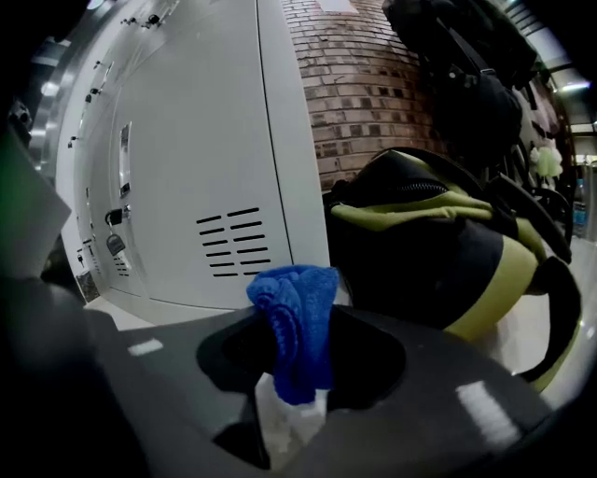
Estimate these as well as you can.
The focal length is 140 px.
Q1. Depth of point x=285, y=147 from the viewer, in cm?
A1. 9.1 cm

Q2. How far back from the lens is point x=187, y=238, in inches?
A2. 4.7 in

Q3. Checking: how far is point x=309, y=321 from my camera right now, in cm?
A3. 8.3 cm

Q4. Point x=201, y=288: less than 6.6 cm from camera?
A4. No

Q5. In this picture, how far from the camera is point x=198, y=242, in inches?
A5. 4.7 in

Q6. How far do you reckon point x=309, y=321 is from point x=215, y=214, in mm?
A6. 111 mm

